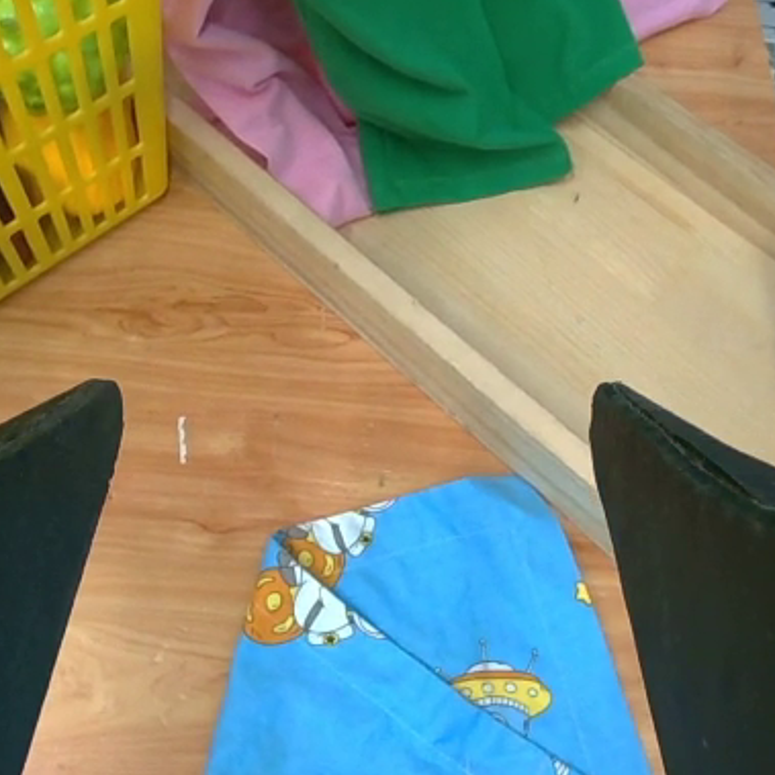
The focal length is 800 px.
I need the approach-axis distance from the fingertips to the blue patterned cloth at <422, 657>. Approximately 3 cm.
How far must I translate sideways so my jaws align with the blue patterned cloth? It comes to 2 cm to the right.
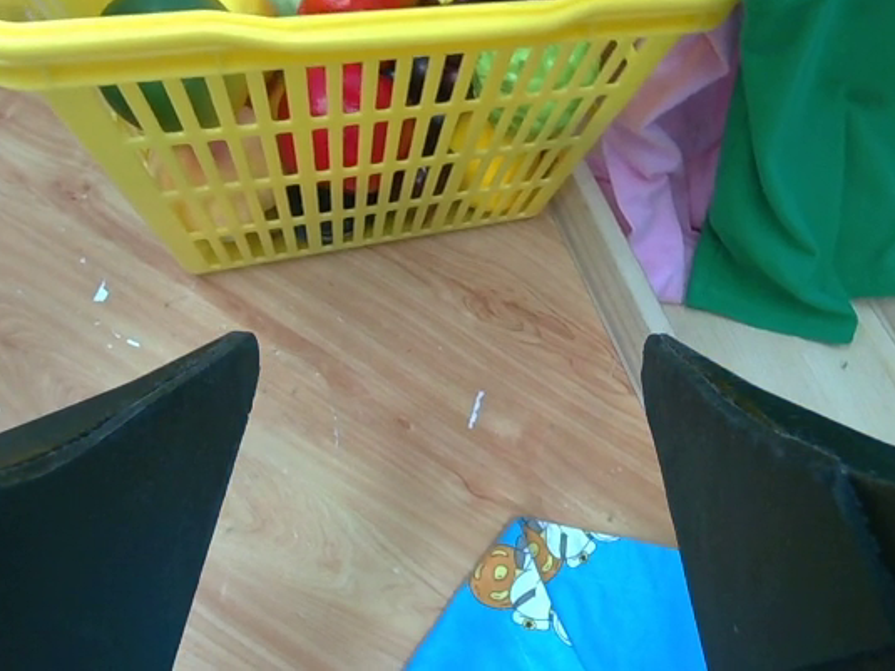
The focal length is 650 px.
I need the approach-axis distance from the fingertips to the basket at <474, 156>. Approximately 21 cm.
How far must I translate sideways so my jaws align with the blue patterned cloth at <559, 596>? It comes to 6 cm to the right.
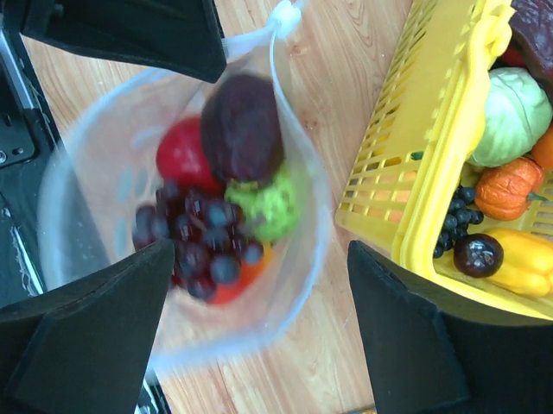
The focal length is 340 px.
I need the approach-axis distance from the fingertips to the yellow bell pepper. Approximately 10 cm.
How far must I translate sideways so my jaws align with the yellow bell pepper? It comes to 28 cm to the right.
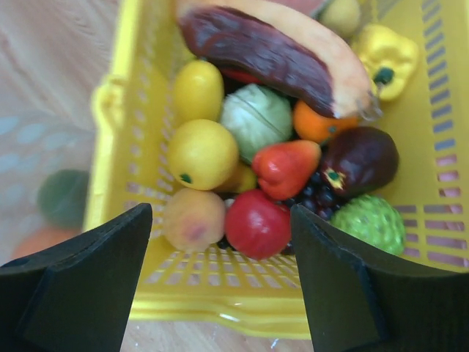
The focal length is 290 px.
I need the approach-axis distance from the fingertips to the green fruit at <368, 218>. Approximately 7 cm.
How far must I translate sideways so my jaws align with the basket at <235, 291>? It comes to 1 cm to the right.
